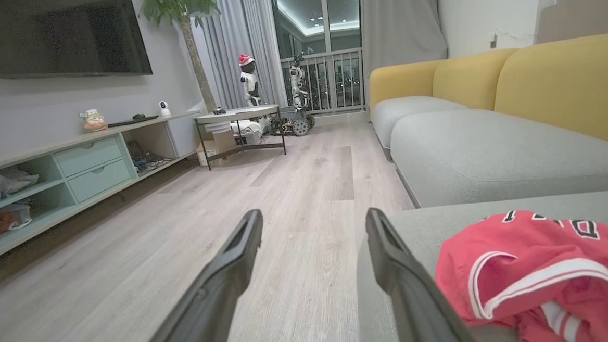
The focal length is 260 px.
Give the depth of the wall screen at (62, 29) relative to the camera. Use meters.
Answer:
The depth is 1.680m.
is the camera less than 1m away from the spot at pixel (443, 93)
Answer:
No.
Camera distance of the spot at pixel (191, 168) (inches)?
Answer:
It's 101.0in away.
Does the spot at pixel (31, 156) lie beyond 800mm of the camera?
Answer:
Yes.
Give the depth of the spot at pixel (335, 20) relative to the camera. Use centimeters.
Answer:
I'd estimate 370.3cm.
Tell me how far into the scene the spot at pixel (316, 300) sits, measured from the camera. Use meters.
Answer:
Looks like 0.801m.
